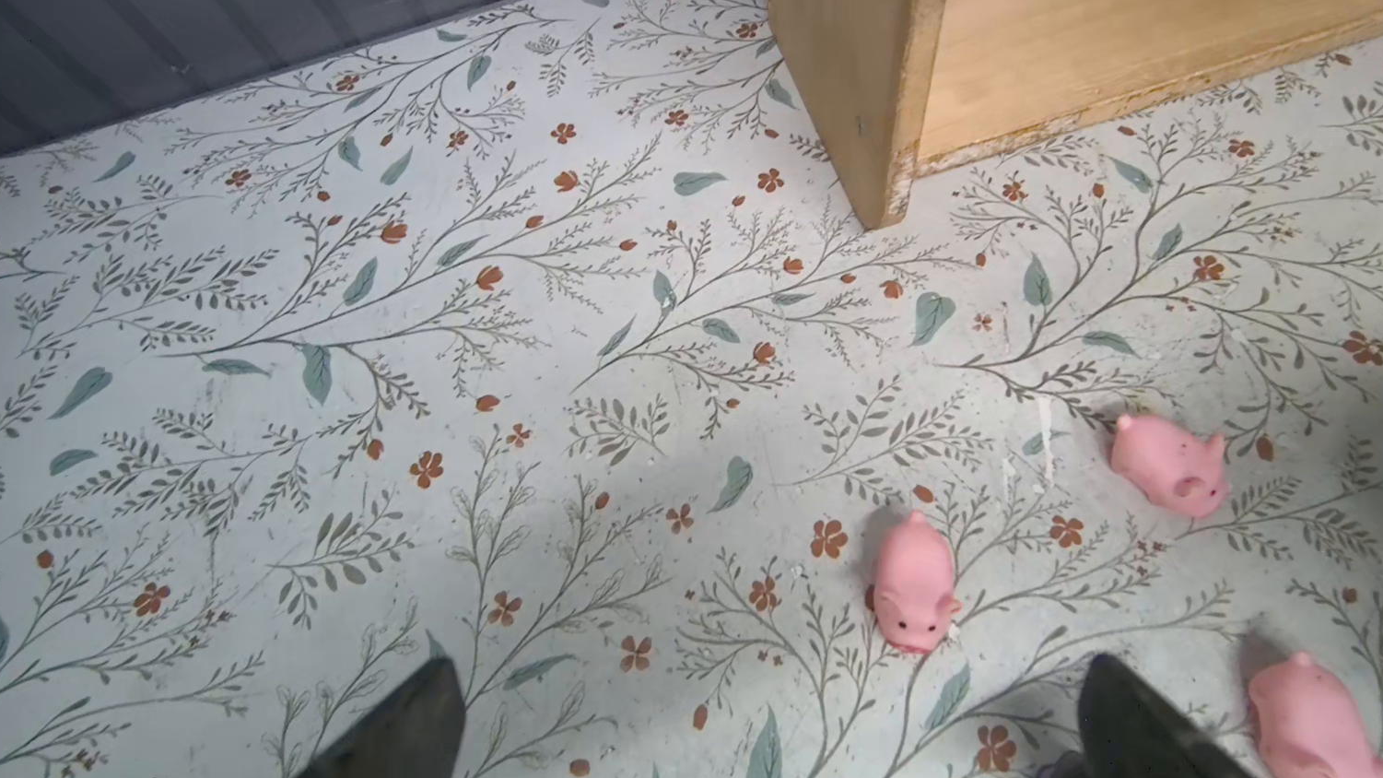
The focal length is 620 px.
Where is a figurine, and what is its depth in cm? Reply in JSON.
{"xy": [912, 584], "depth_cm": 24.4}
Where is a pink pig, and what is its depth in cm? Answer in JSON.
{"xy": [1324, 765], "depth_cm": 21.1}
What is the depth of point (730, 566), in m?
0.276
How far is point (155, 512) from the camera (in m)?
0.303
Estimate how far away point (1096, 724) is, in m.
0.090
